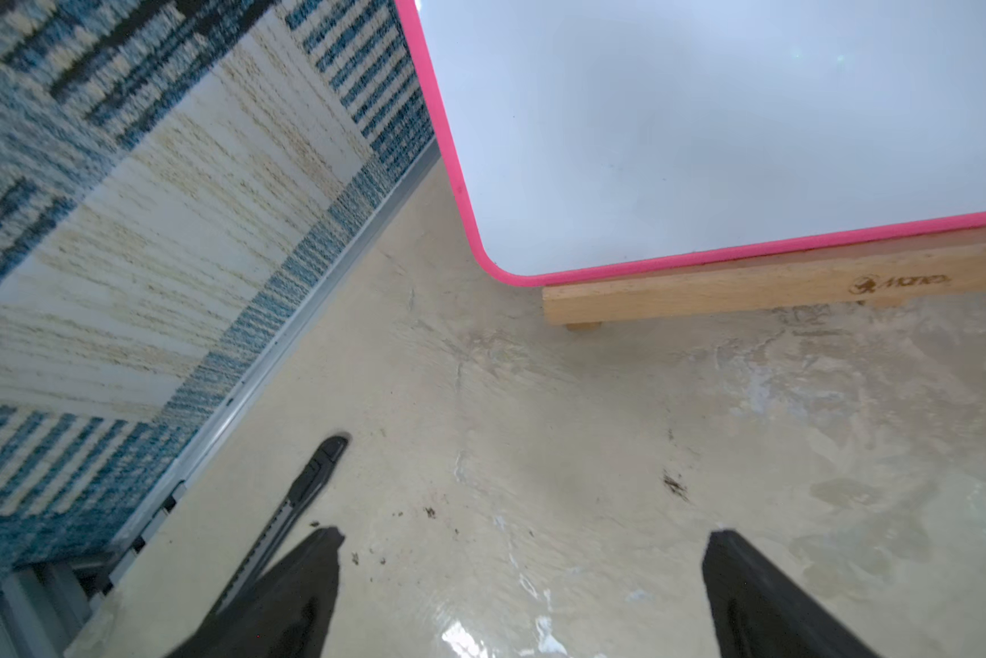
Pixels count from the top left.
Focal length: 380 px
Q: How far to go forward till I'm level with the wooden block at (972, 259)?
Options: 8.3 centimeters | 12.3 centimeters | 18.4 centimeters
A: 8.3 centimeters
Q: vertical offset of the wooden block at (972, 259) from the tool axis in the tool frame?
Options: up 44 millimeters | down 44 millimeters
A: up 44 millimeters
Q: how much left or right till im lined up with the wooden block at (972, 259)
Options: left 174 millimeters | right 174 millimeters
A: right 174 millimeters
